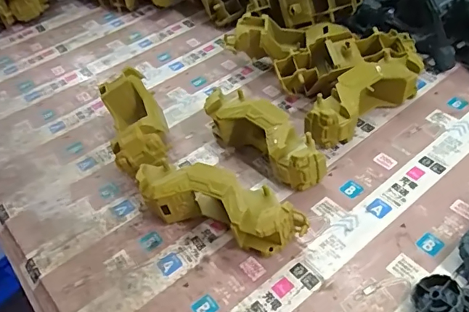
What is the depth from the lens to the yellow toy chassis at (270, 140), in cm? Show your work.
Opposite edges: (207, 97), (325, 175)
Physical size parallel to the image plane ≈ 15.5 cm
Size in pixels = √((325 - 207)² + (175 - 97)²) = 141 px
Focal length ≈ 430 px
Depth = focal length · physical size / size in pixels = 430 · 15.5 / 141 = 47.3 cm
